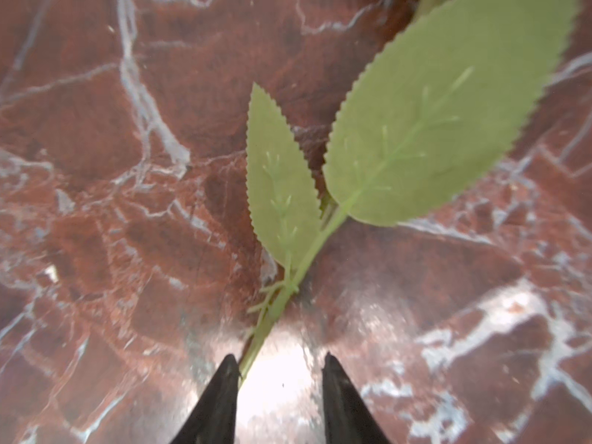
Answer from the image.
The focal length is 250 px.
1. Where along the depth axis is the point at (308, 350), counting from the camera? A rough figure will do.
Approximately 11 centimeters.
2. Of the point at (8, 424) and the point at (14, 25), which sits deeper in the scene?
The point at (8, 424).
3. Estimate how far from the lens the point at (510, 372) is. A rough figure will do.
Approximately 11 centimeters.
4. Can you tell how far the point at (524, 155) is from the camera? A rough figure will do.
Approximately 10 centimeters.
5. How far does the point at (79, 108) sit from the point at (510, 372)? A rough figure will do.
Approximately 20 centimeters.
6. At what distance from the camera does the point at (162, 293) appear? A rough figure will do.
Approximately 10 centimeters.
7. Would the point at (79, 108) be more than 3 centimeters from the camera in this shot? Reply YES or NO.
YES.
8. Please give distance of the point at (162, 293) from the point at (524, 155). A rough figure will do.
Approximately 15 centimeters.
